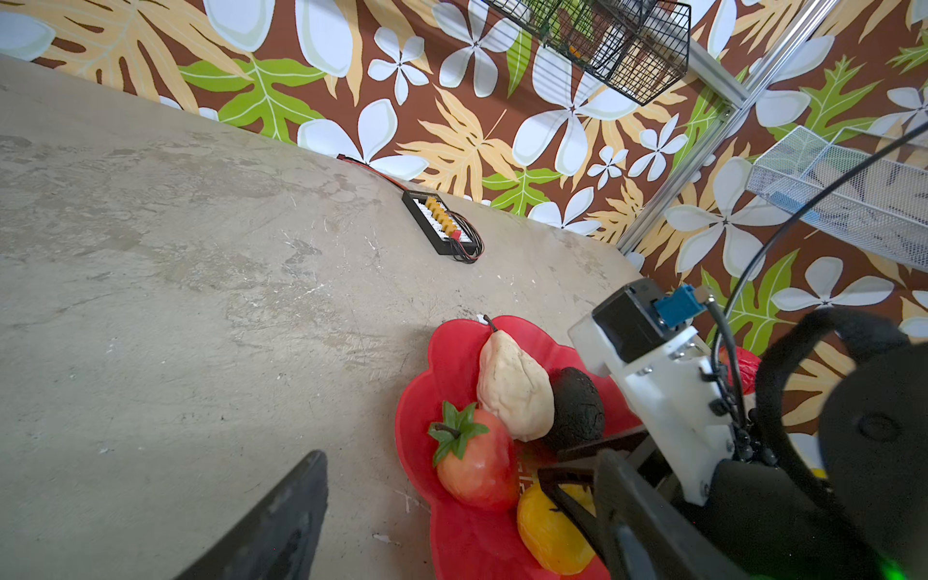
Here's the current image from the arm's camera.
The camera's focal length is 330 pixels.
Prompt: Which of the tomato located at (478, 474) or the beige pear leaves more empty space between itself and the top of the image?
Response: the tomato

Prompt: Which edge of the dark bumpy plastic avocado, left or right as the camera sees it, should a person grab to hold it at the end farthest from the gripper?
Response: right

